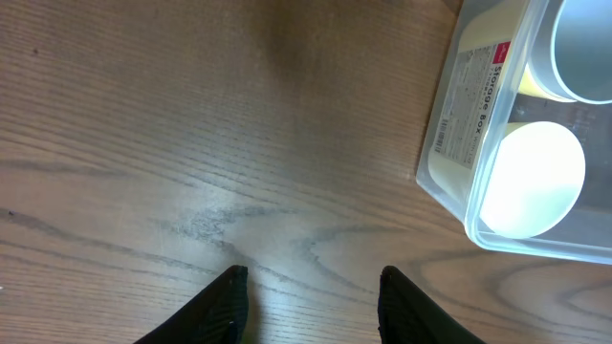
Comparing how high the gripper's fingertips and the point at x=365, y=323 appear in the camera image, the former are higher.
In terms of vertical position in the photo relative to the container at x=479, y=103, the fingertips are further down.
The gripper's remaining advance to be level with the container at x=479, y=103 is 12.8 centimetres.
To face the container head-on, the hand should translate 11.1 centimetres to the right and 2.6 centimetres up.
